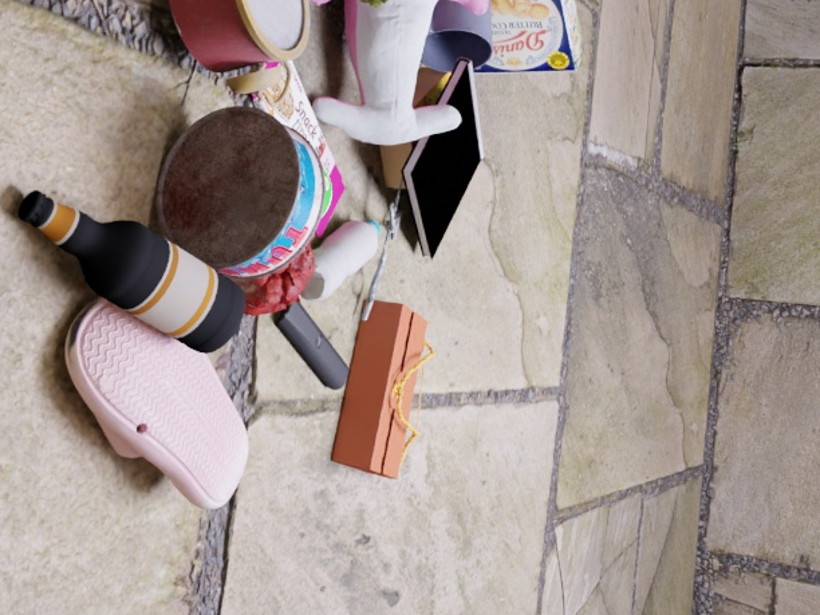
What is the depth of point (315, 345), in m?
1.188
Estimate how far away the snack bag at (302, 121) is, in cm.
115.6
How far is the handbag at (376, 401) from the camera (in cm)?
130.9
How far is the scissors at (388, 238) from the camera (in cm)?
128.7
